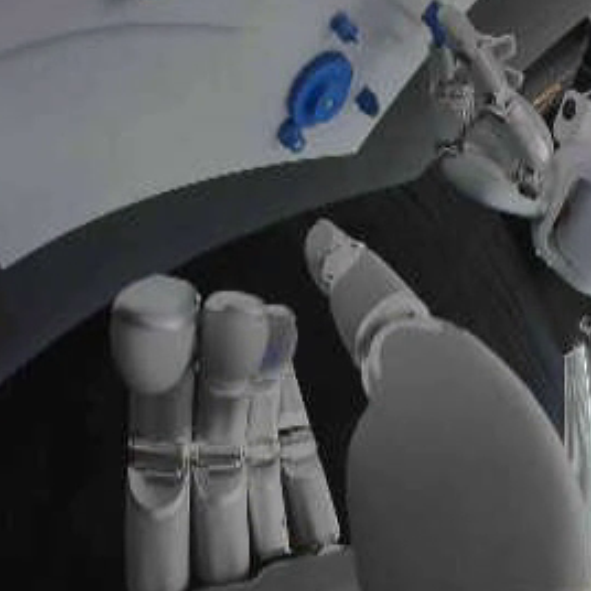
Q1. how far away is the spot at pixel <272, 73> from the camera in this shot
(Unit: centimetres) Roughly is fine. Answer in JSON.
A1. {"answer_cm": 20}

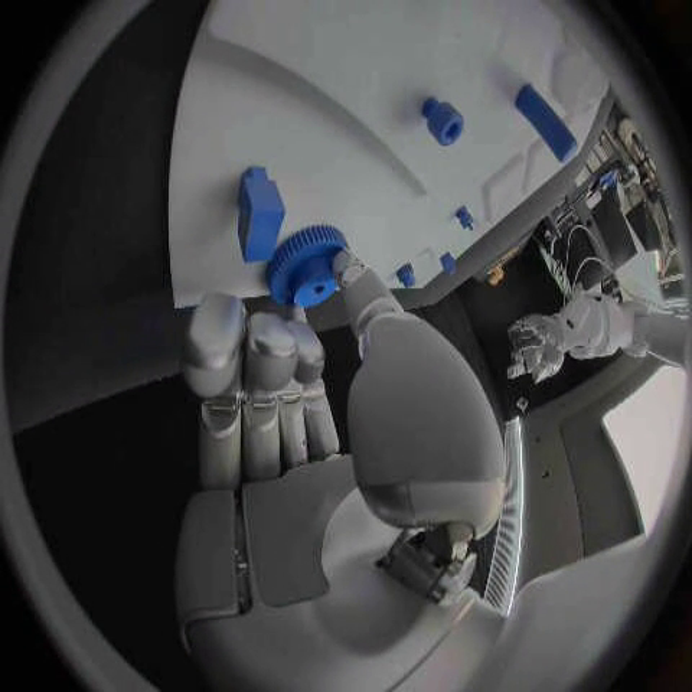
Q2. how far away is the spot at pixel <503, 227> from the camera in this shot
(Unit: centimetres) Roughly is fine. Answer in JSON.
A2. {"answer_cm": 29}

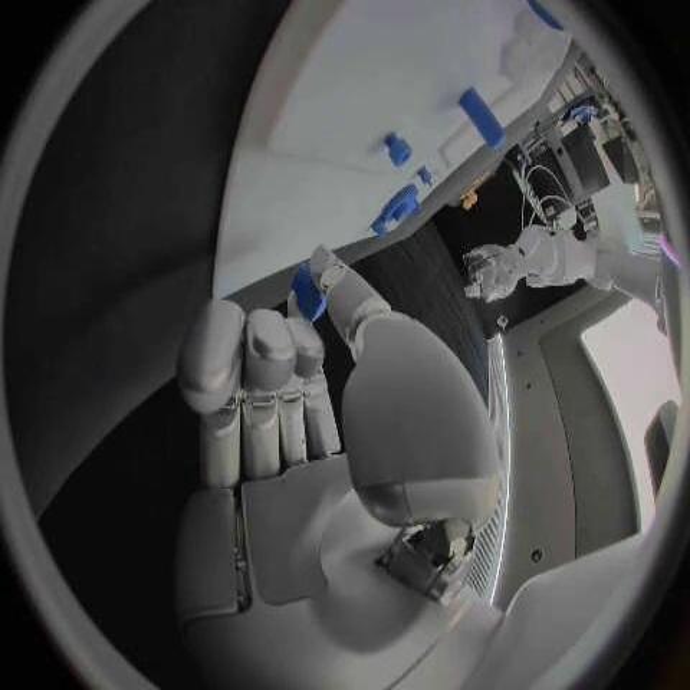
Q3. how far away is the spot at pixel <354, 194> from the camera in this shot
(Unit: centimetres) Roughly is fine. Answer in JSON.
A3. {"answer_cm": 15}

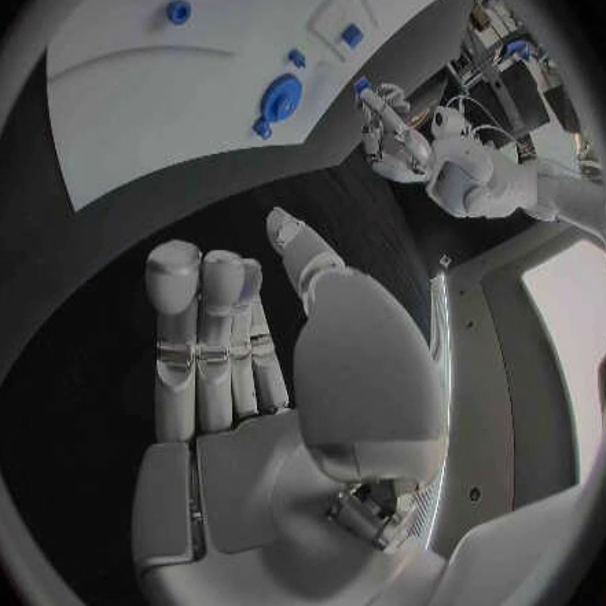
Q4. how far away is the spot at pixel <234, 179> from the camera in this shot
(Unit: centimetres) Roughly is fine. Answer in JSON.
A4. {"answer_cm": 29}

